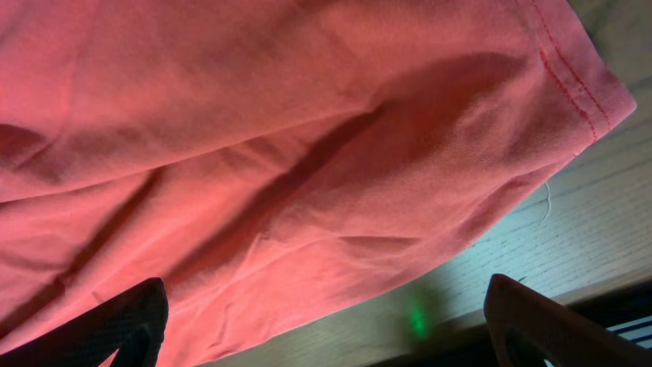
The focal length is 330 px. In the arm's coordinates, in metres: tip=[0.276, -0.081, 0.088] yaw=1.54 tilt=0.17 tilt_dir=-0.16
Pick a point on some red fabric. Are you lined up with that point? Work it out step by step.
Red fabric: at (268, 151)
Going straight down, the gripper lands at: (328, 140)
Error right in the image ≈ -0.034 m
Error up in the image ≈ -0.008 m
Image right, in the arm's axes = (cos(yaw), sin(yaw)) = (cos(1.54), sin(1.54)) = (0.031, 1.000)
Image up, in the arm's axes = (-sin(yaw), cos(yaw)) = (-1.000, 0.031)
Move = error right * image right + error up * image up = -0.034 * (0.031, 1.000) + (-0.008) * (-1.000, 0.031) = (0.007, -0.034) m
New position = tip + move = (0.276, -0.081) + (0.007, -0.034) = (0.283, -0.115) m
Length of the move = sqrt(0.007^2 + (-0.034)^2) = 0.035 m
Lined up (within 0.02 m)? 0.035 >= 0.02, so no
